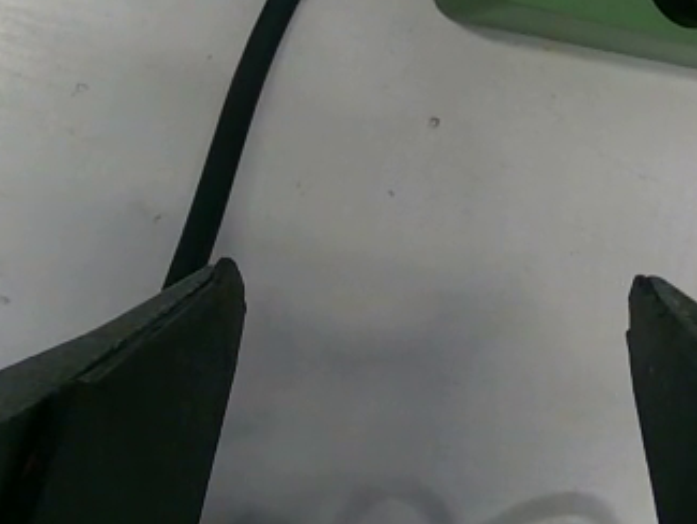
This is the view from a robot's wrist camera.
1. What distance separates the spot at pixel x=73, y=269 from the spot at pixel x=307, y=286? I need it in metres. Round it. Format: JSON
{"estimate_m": 0.05}
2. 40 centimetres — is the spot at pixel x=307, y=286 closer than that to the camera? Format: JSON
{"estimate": true}
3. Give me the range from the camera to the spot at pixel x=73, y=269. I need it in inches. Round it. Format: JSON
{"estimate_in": 8}
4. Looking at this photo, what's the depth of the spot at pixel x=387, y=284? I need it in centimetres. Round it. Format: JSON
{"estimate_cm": 23}
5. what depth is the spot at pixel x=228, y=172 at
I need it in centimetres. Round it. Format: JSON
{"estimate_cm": 20}
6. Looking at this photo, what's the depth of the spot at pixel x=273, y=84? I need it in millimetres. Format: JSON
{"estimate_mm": 208}
